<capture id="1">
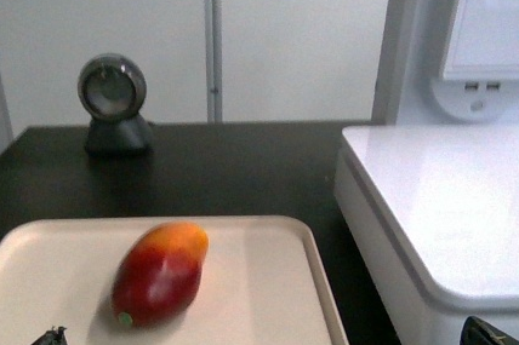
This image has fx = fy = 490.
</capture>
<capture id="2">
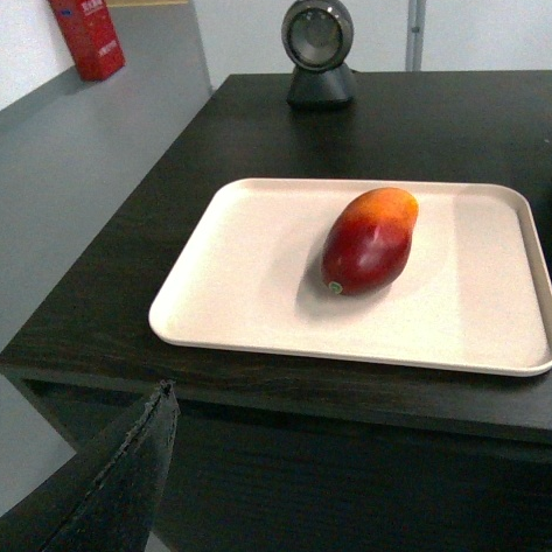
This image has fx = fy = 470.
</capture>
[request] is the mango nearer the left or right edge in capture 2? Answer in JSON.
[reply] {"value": "right"}
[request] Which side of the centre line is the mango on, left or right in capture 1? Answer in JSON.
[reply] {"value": "left"}
